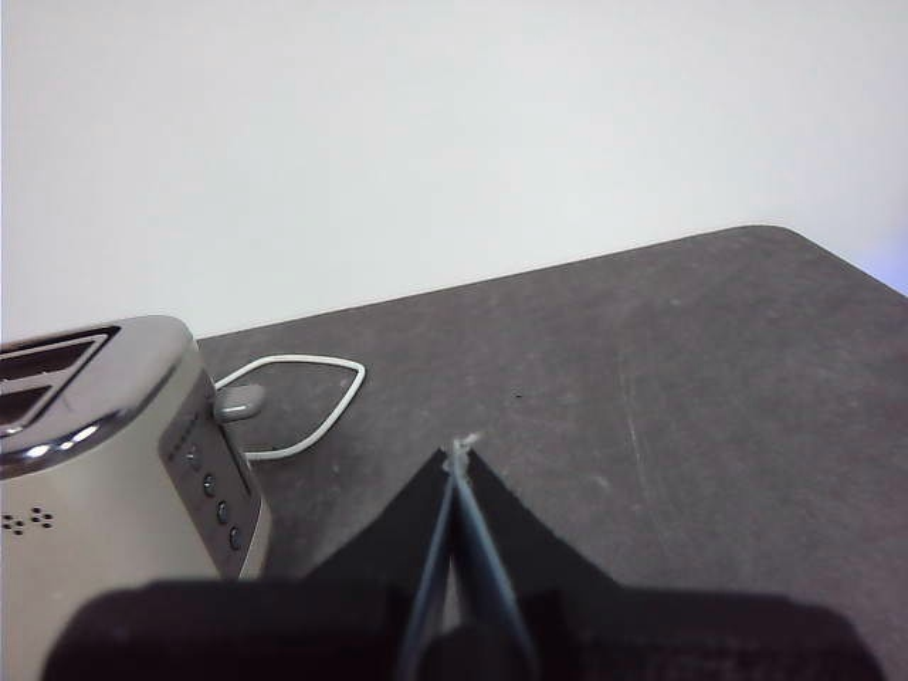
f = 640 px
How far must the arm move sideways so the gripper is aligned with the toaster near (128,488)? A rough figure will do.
Maybe 0.16 m left.
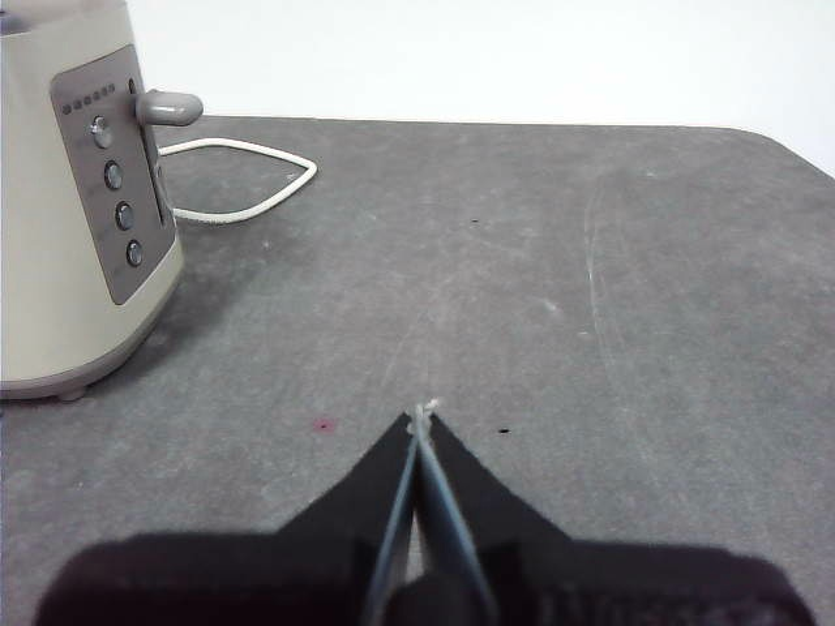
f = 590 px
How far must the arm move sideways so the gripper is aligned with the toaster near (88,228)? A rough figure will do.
Maybe 0.15 m left.
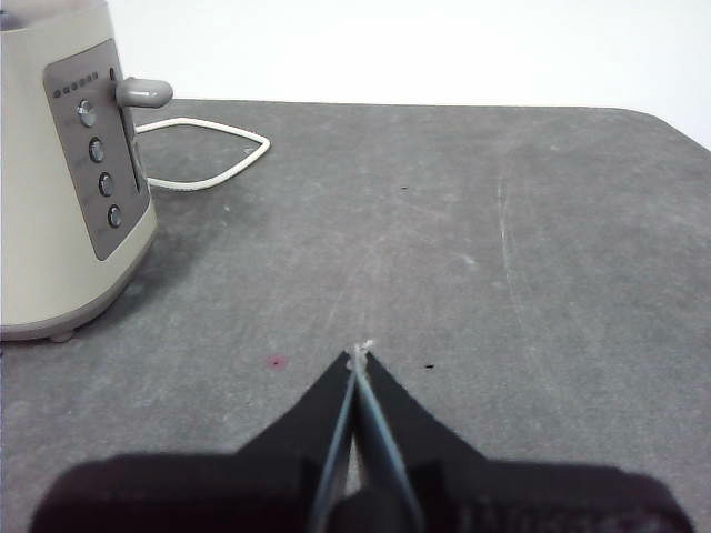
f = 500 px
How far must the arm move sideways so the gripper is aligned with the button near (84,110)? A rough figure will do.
Maybe 0.15 m left.
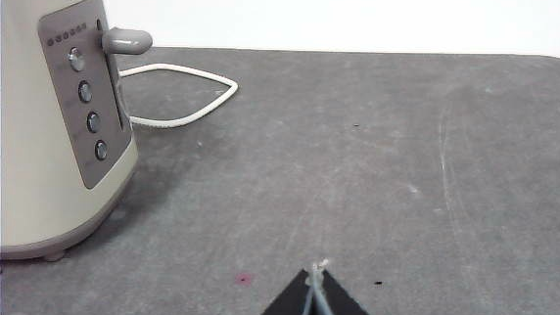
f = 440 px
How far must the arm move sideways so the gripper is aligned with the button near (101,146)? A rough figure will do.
Maybe 0.15 m left.
